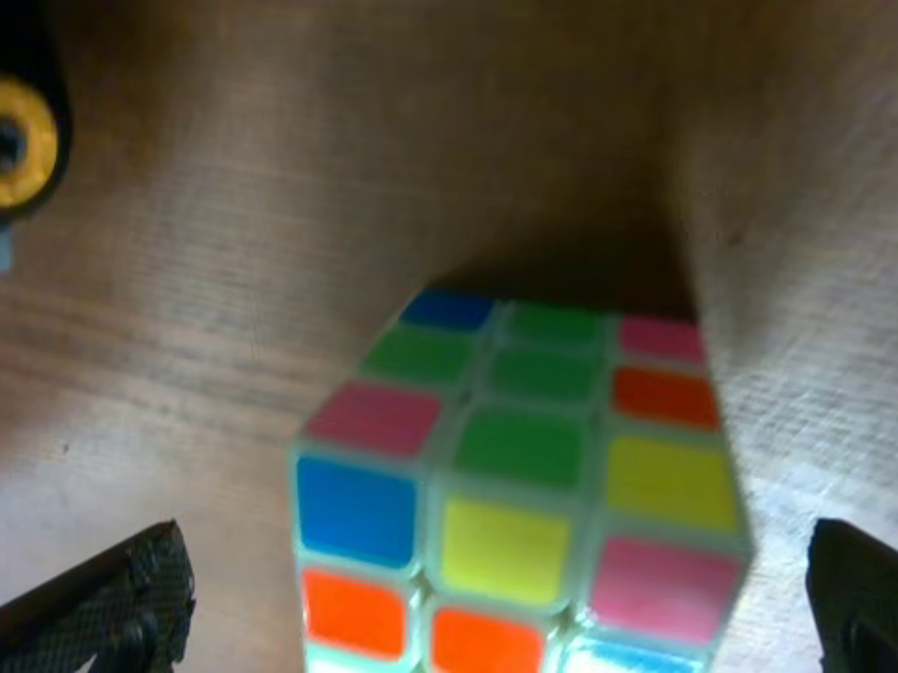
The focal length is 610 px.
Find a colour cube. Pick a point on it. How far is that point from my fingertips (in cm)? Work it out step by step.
Where the fingertips would meet: pixel (481, 557), depth ~ 9.5 cm
Colour cube: pixel (522, 533), depth ~ 7.0 cm
Ahead = object depth - fingertip depth = 7.0 - 9.5 = -2.5 cm
Right of the fingertips ~ 0.5 cm
Down from the fingertips ~ -1.2 cm
Distance = sqrt(ahead**2 + right**2 + down**2) = sqrt((-2.5)**2 + 0.5**2 + (-1.2)**2) = 2.8 cm
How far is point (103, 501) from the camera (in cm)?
17.6
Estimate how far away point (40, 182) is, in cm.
11.8
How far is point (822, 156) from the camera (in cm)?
9.8
